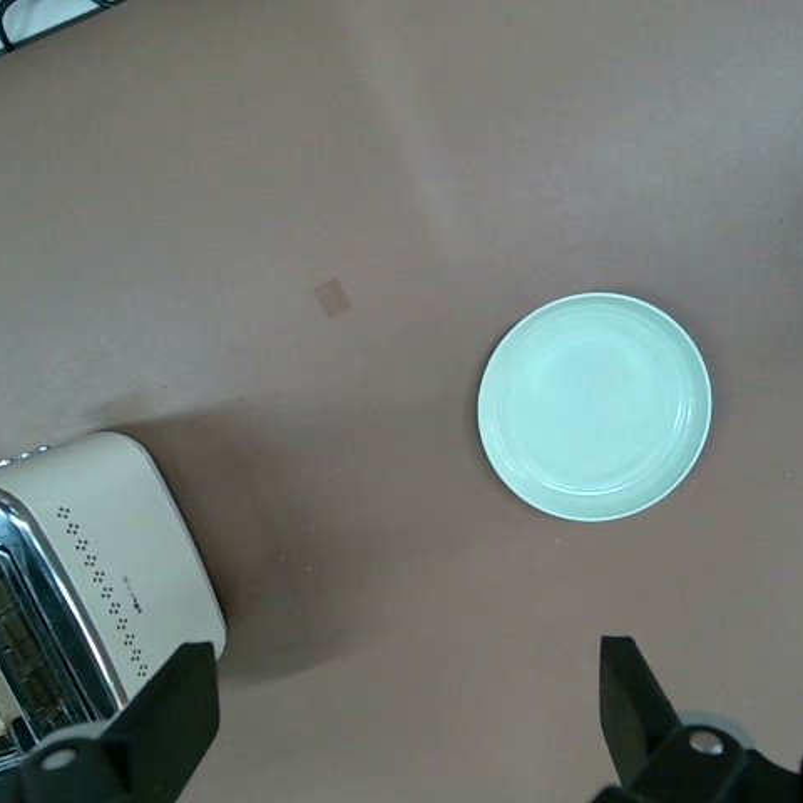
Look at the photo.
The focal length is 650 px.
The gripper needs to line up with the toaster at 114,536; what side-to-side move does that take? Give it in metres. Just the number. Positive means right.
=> -0.253
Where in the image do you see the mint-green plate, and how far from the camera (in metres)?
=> 596,407, 0.570 m
